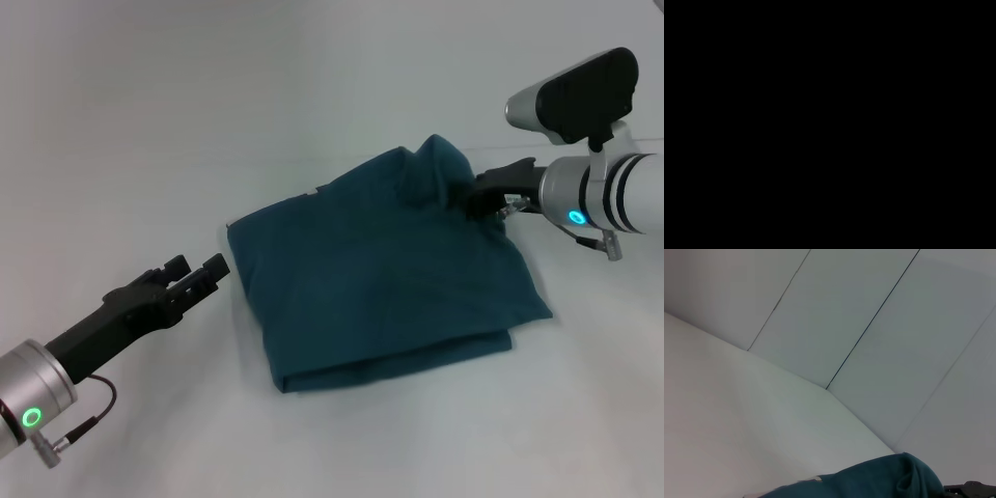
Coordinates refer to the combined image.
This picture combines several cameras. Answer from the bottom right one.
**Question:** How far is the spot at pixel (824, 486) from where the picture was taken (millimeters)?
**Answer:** 351

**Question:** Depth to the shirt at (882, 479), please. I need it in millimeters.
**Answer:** 363

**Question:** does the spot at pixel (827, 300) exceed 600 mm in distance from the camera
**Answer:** yes

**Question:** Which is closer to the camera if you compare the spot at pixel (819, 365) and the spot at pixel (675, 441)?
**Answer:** spot at pixel (675, 441)

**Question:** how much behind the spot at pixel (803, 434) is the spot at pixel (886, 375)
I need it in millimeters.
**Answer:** 504

